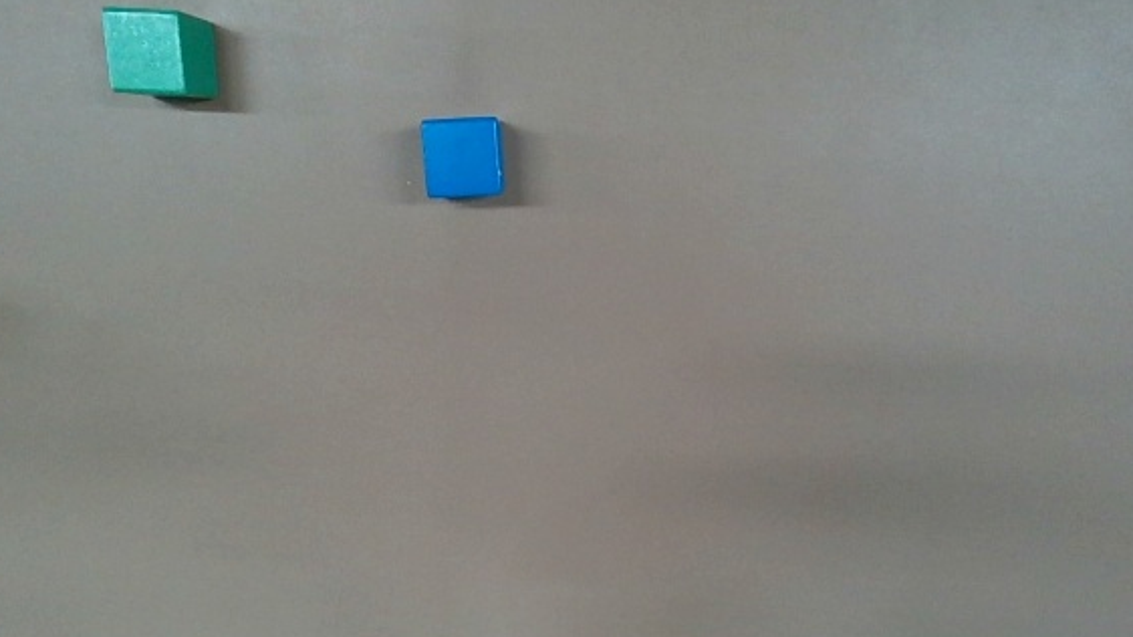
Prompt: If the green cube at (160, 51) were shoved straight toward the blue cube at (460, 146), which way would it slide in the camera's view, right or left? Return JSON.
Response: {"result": "right"}

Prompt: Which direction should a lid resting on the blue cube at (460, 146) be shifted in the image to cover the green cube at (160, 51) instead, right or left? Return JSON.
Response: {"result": "left"}

